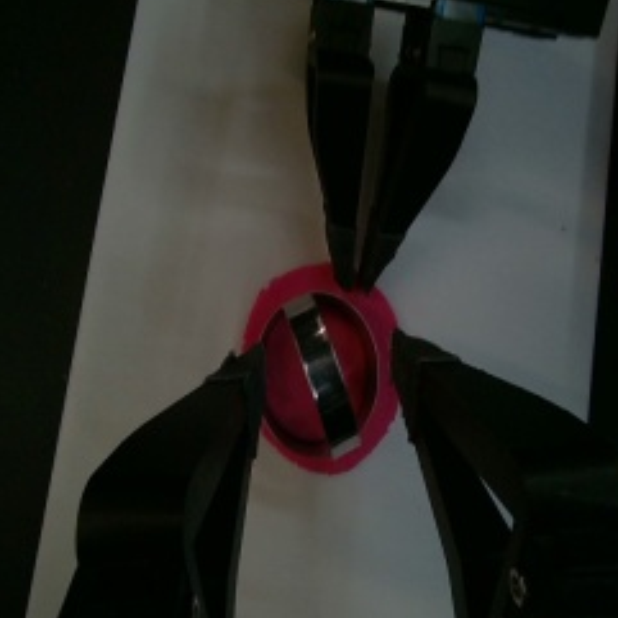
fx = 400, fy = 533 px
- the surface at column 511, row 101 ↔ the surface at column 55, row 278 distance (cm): 26.1
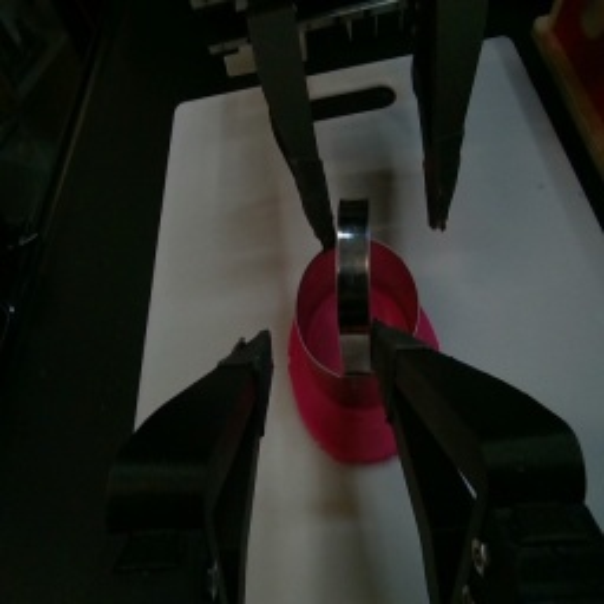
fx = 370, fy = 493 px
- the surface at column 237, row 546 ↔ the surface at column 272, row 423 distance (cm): 9.3
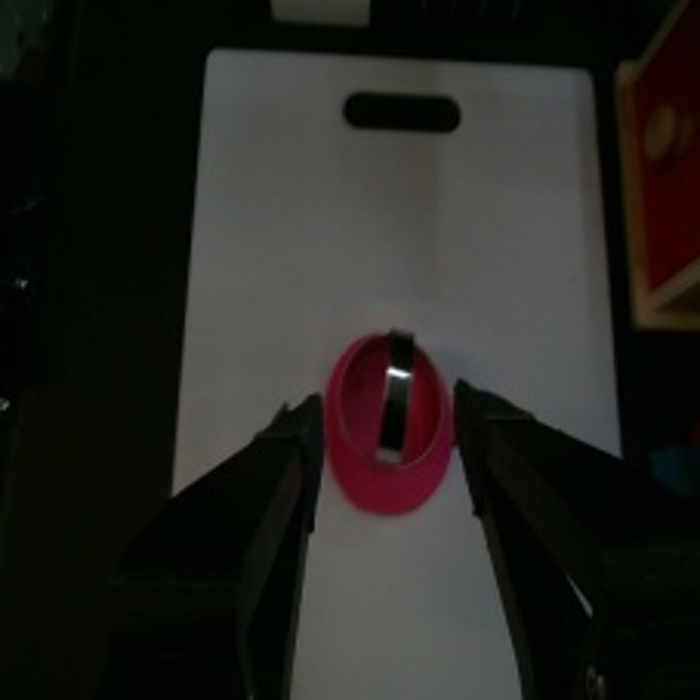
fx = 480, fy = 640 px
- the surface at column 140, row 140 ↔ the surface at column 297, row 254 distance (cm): 12.4
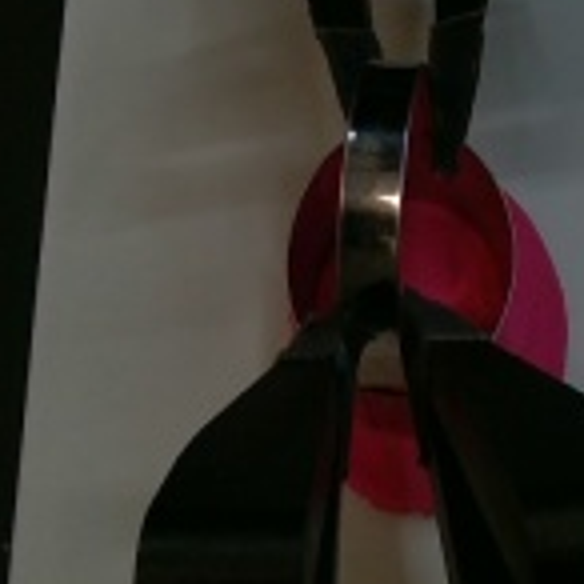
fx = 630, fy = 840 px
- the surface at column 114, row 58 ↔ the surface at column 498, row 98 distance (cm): 13.2
